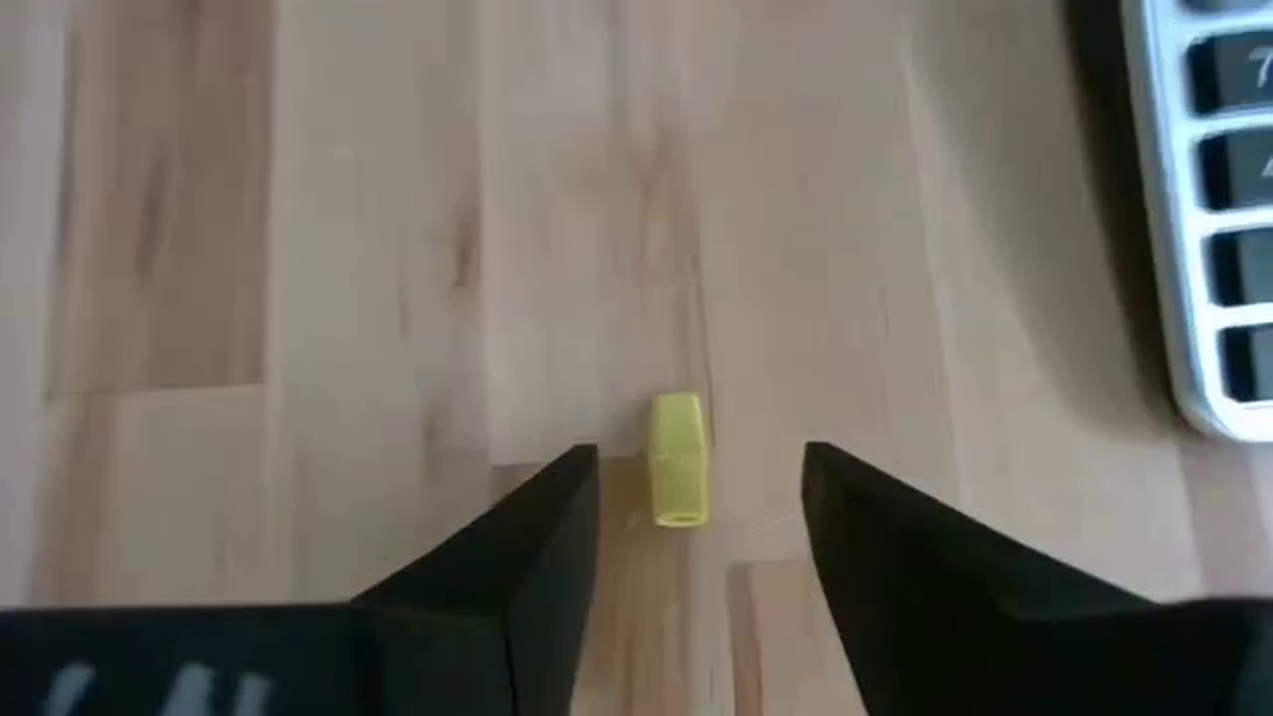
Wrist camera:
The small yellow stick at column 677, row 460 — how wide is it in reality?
11 mm, roughly.
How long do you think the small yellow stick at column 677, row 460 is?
25 mm, roughly.
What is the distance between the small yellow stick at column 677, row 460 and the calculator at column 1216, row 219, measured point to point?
It's about 106 mm.
